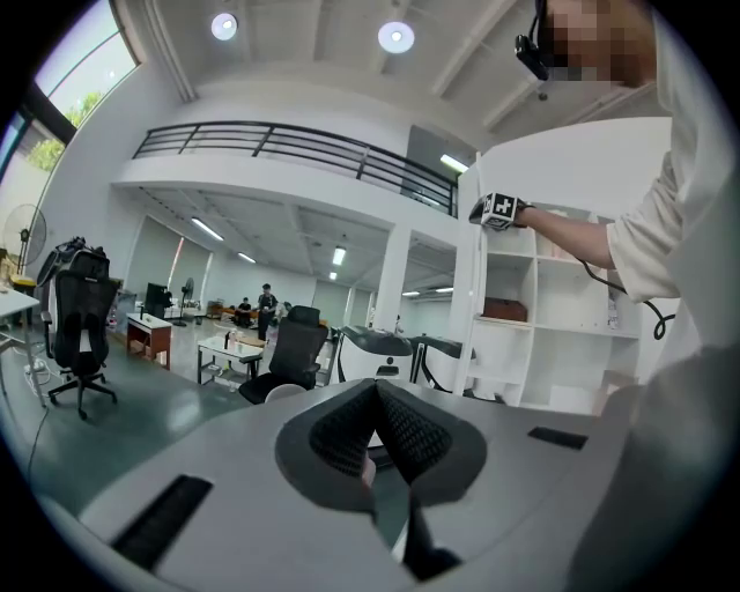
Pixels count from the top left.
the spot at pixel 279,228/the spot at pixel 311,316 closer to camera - the spot at pixel 311,316
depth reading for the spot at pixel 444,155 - 3.17 m
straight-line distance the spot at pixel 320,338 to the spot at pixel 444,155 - 4.42 m
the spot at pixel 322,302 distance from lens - 5.85 m
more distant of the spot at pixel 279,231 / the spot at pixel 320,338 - the spot at pixel 279,231
